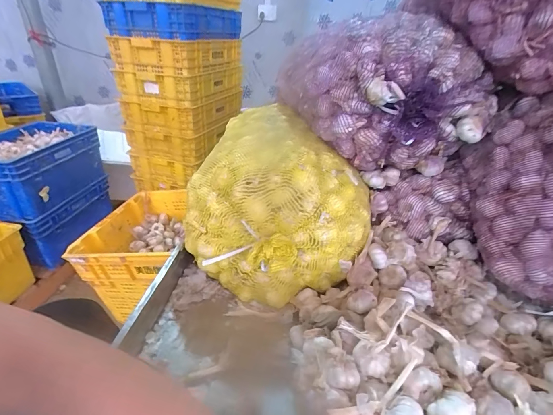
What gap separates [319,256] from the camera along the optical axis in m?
0.546

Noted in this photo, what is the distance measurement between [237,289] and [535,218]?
0.473 m

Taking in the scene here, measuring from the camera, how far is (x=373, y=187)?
653mm

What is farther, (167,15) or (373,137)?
(167,15)

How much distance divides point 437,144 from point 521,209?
0.532 feet

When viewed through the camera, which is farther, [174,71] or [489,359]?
[174,71]

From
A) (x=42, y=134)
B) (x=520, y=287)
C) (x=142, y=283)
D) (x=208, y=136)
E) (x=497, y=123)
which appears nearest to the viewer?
(x=520, y=287)

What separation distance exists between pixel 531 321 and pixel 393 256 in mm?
214

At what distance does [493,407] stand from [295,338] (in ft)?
0.838

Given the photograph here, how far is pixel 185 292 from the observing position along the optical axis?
591 mm

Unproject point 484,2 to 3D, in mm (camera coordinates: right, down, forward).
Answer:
(287, -283, 434)

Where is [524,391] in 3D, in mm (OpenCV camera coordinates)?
(291, 216, 372)

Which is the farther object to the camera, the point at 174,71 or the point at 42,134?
the point at 42,134

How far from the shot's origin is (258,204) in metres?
0.519

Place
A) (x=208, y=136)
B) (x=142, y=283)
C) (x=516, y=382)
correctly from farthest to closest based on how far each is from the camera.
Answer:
(x=208, y=136) > (x=142, y=283) > (x=516, y=382)

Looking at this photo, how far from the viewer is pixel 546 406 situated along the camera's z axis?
0.358 m

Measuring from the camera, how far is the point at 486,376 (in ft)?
1.319

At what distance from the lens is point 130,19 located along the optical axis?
1.375 m

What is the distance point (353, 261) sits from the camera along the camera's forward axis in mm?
575

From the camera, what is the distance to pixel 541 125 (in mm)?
481

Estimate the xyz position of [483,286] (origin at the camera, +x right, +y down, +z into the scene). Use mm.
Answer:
(346, 131, 528)

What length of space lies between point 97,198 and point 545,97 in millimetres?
2167

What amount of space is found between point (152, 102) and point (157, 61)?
0.190m
